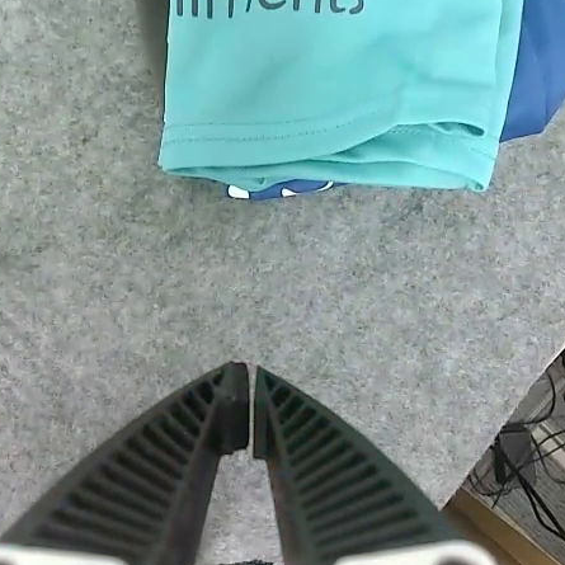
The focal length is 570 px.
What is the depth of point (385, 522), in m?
0.086
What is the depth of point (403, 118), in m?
0.199
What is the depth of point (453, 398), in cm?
27.5
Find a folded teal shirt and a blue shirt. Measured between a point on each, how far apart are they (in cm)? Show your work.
Folded teal shirt: at (338, 84), depth ≈ 22.0 cm
Blue shirt: at (549, 45), depth ≈ 21.6 cm
Difference in the image plane ≈ 8.0 cm
Depth difference = 22.0 - 21.6 = 0.4 cm
Total distance = √(difference in the image plane² + depth difference²) = √(8.0² + 0.4²) = 8.0 cm
